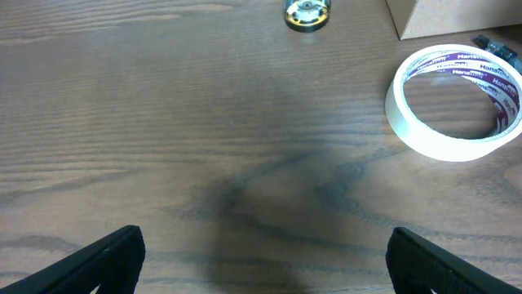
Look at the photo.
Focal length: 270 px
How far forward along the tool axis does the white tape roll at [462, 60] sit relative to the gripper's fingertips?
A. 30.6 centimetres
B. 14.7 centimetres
B
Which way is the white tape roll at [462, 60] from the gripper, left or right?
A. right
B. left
A
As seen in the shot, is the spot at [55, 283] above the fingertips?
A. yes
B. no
B
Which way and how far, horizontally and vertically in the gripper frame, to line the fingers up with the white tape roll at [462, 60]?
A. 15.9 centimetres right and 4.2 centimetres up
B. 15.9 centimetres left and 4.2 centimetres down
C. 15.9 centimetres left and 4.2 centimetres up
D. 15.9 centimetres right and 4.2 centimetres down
A
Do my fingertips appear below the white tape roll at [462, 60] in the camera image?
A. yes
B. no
A
